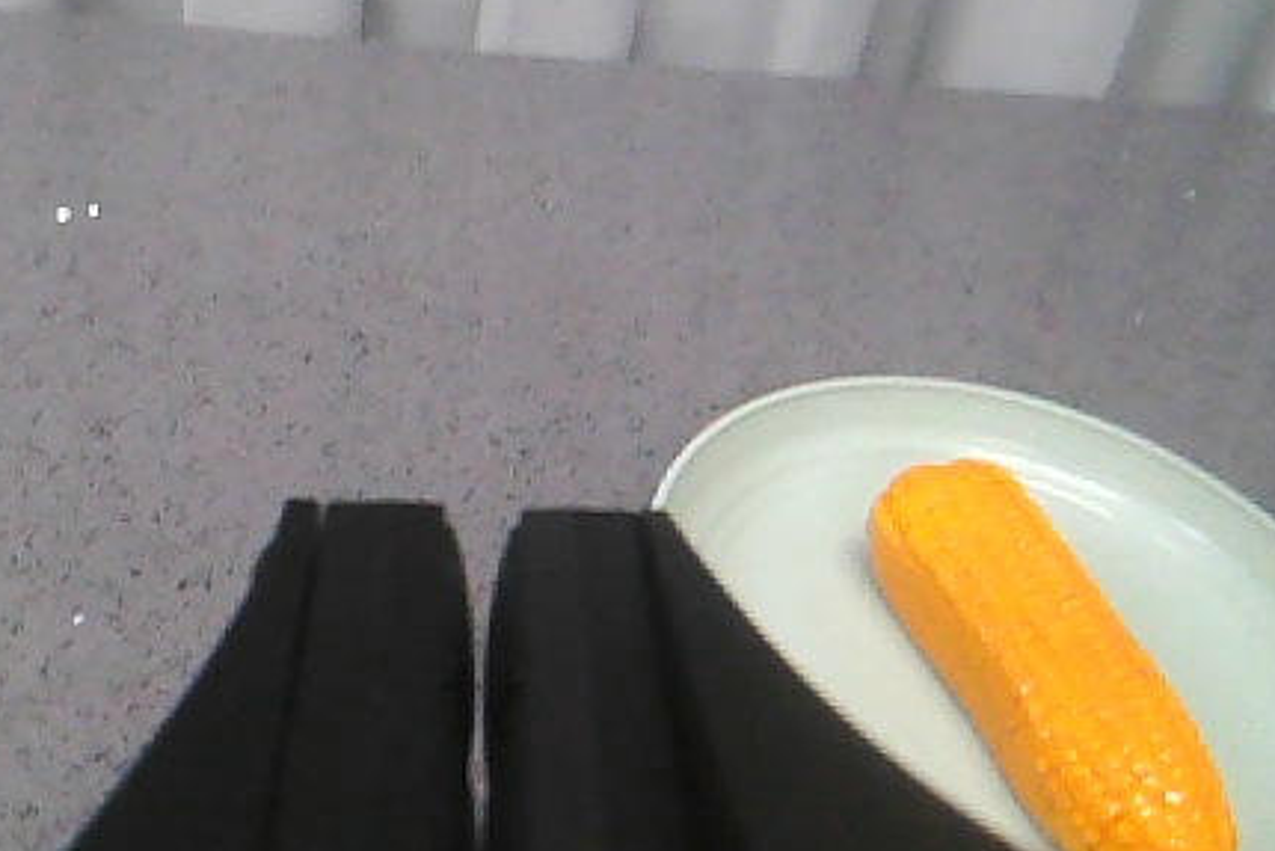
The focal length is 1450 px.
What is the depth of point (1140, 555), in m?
0.433
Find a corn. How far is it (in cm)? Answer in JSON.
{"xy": [1098, 748], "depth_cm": 33.7}
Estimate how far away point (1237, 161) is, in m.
0.683
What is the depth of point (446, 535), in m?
0.109
